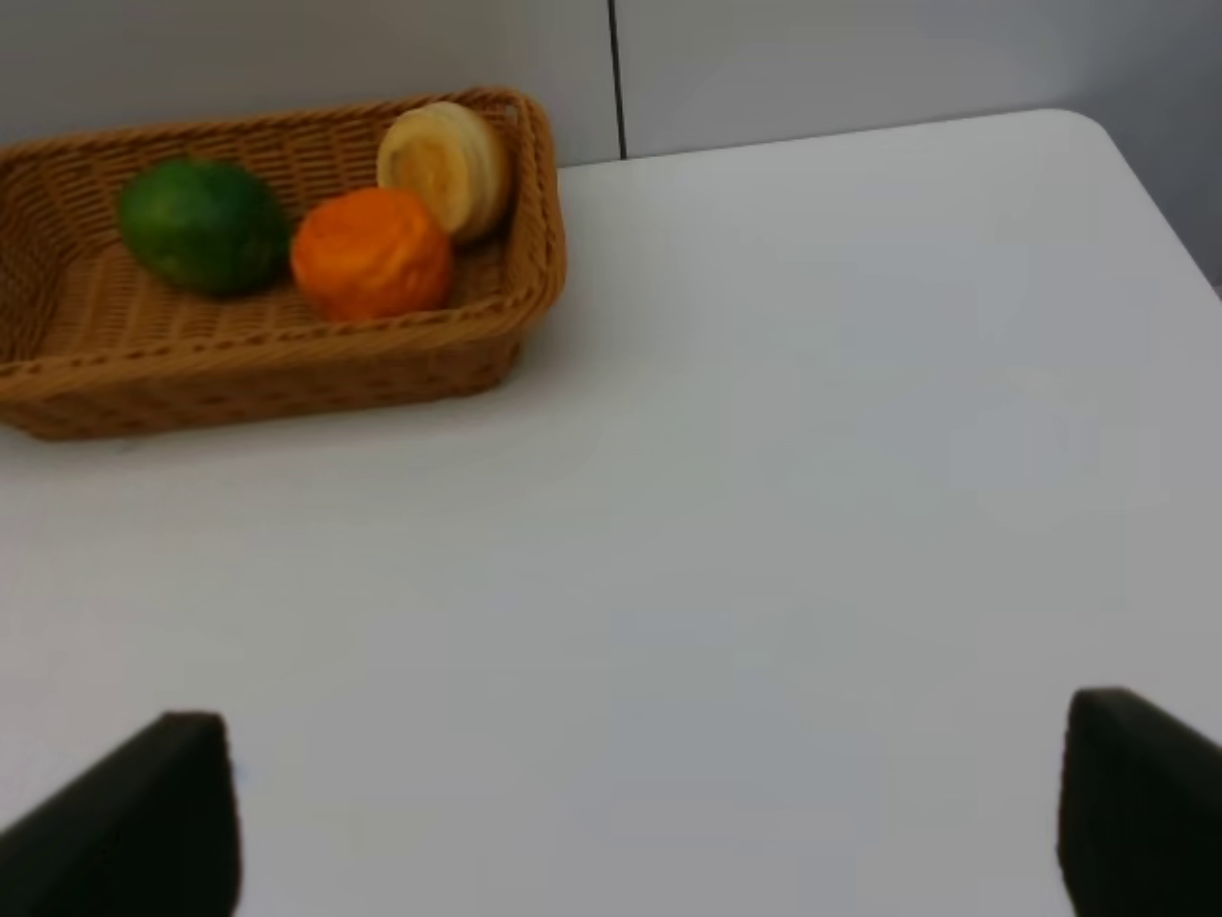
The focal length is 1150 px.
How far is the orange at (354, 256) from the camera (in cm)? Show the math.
Physical span ≈ 7.5 cm
Edge pixels: (292, 268), (448, 239)
Span in pixels = √((448 − 292)² + (268 − 239)²) = 159 px
Depth = focal length × physical span / span in pixels = 1150 × 7.5 / 159 = 54.2 cm
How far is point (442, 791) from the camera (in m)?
0.405
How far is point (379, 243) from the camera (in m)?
0.531
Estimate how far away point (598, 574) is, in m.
0.468
